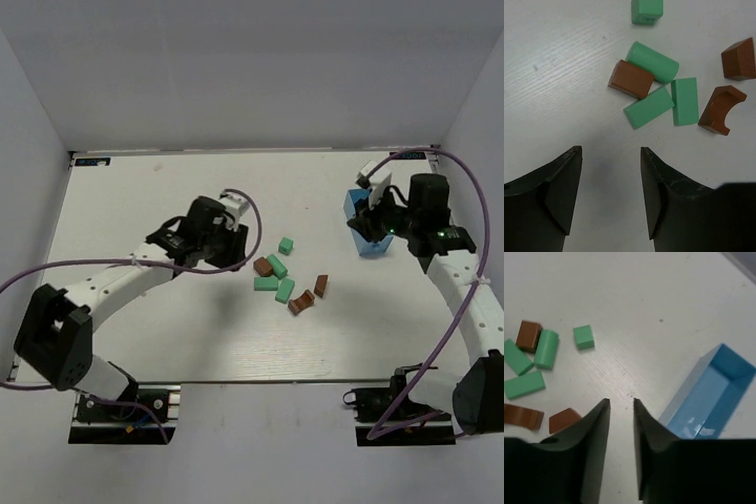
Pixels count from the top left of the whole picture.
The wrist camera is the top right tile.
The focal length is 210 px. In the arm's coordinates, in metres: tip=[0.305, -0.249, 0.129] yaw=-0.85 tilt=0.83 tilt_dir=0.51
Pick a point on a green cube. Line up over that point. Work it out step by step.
Green cube: pixel (647, 10)
Spot straight below the gripper: (593, 134)
Offset right in the image ≈ 0.056 m
Offset up in the image ≈ 0.141 m
Image right, in the arm's axes = (cos(yaw), sin(yaw)) = (cos(-0.85), sin(-0.85)) = (0.660, -0.751)
Image up, in the arm's axes = (-sin(yaw), cos(yaw)) = (0.751, 0.660)
Move = offset right × image right + offset up × image up = 0.056 × (0.660, -0.751) + 0.141 × (0.751, 0.660) = (0.143, 0.051) m
Goal = tip + move = (0.305, -0.249) + (0.143, 0.051) = (0.448, -0.198) m
Distance to move = √(0.143² + 0.051²) = 0.152 m
Lined up before the move (within 0.02 m)? 0.152 ≥ 0.02, so no
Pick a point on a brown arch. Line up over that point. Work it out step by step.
Brown arch: pixel (721, 109)
Spot straight below the gripper: (593, 134)
Offset right in the image ≈ 0.169 m
Offset up in the image ≈ 0.032 m
Image right, in the arm's axes = (cos(yaw), sin(yaw)) = (cos(-0.85), sin(-0.85)) = (0.660, -0.751)
Image up, in the arm's axes = (-sin(yaw), cos(yaw)) = (0.751, 0.660)
Move = offset right × image right + offset up × image up = 0.169 × (0.660, -0.751) + 0.032 × (0.751, 0.660) = (0.136, -0.106) m
Goal = tip + move = (0.305, -0.249) + (0.136, -0.106) = (0.441, -0.355) m
Distance to move = √(0.136² + (-0.106)²) = 0.172 m
Lined up before the move (within 0.02 m)? 0.172 ≥ 0.02, so no
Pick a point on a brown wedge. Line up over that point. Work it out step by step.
Brown wedge: pixel (738, 58)
Spot straight below the gripper: (593, 134)
Offset right in the image ≈ 0.178 m
Offset up in the image ≈ 0.095 m
Image right, in the arm's axes = (cos(yaw), sin(yaw)) = (cos(-0.85), sin(-0.85)) = (0.660, -0.751)
Image up, in the arm's axes = (-sin(yaw), cos(yaw)) = (0.751, 0.660)
Move = offset right × image right + offset up × image up = 0.178 × (0.660, -0.751) + 0.095 × (0.751, 0.660) = (0.189, -0.071) m
Goal = tip + move = (0.305, -0.249) + (0.189, -0.071) = (0.494, -0.320) m
Distance to move = √(0.189² + (-0.071)²) = 0.202 m
Lined up before the move (within 0.02 m)? 0.202 ≥ 0.02, so no
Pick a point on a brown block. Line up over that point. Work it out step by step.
Brown block: pixel (631, 78)
Spot straight below the gripper: (593, 134)
Offset right in the image ≈ 0.039 m
Offset up in the image ≈ 0.066 m
Image right, in the arm's axes = (cos(yaw), sin(yaw)) = (cos(-0.85), sin(-0.85)) = (0.660, -0.751)
Image up, in the arm's axes = (-sin(yaw), cos(yaw)) = (0.751, 0.660)
Move = offset right × image right + offset up × image up = 0.039 × (0.660, -0.751) + 0.066 × (0.751, 0.660) = (0.075, 0.014) m
Goal = tip + move = (0.305, -0.249) + (0.075, 0.014) = (0.380, -0.235) m
Distance to move = √(0.075² + 0.014²) = 0.076 m
Lined up before the move (within 0.02 m)? 0.076 ≥ 0.02, so no
